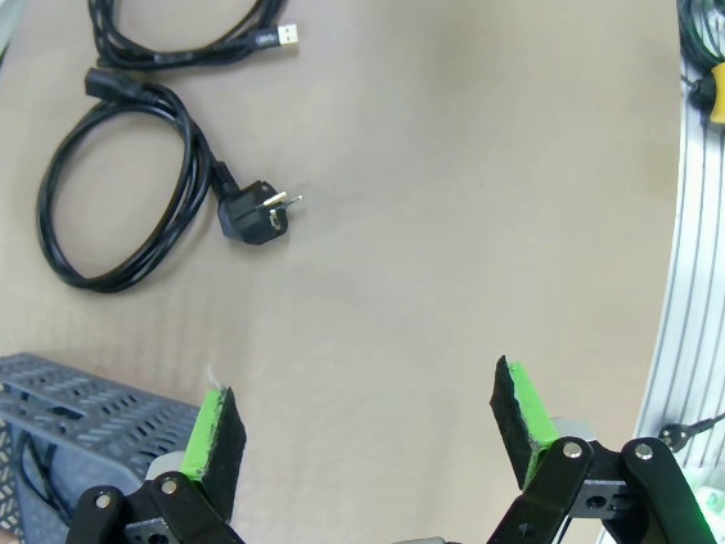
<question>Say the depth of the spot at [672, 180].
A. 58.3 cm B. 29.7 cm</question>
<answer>B</answer>
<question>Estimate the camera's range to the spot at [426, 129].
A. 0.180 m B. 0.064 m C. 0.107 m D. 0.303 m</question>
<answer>D</answer>
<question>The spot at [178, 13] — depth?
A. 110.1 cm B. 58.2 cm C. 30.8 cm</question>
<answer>C</answer>
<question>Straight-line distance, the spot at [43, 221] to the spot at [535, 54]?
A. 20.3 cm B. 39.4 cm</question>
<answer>B</answer>
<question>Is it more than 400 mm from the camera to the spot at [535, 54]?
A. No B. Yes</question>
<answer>A</answer>
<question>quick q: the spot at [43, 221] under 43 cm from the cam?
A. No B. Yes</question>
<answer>B</answer>
